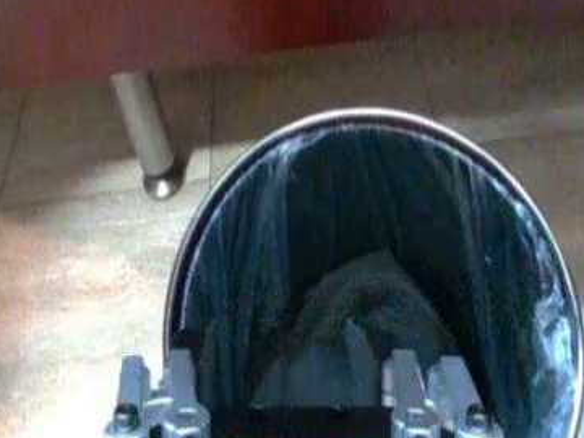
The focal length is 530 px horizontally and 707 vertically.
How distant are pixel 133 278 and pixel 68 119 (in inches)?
9.95

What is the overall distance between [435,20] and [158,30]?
10.43 inches

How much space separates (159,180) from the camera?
68.3 centimetres

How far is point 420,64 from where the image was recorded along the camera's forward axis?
2.486 feet

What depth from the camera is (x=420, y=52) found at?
769 millimetres

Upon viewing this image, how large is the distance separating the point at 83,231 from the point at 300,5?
381 mm

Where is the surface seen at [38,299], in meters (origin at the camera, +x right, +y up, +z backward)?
(-0.316, -0.075, -0.639)

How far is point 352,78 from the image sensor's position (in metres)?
0.76

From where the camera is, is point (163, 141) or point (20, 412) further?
point (163, 141)

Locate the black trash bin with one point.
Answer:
[193, 265]

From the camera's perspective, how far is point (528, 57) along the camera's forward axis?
2.451 ft

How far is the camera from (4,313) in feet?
2.08

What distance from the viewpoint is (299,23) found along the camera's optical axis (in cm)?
49.7

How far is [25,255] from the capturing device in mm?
670

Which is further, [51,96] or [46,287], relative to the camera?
[51,96]

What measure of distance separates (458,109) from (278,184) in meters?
0.43

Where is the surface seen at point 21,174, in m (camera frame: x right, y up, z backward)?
(-0.388, 0.048, -0.730)

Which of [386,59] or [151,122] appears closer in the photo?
[151,122]
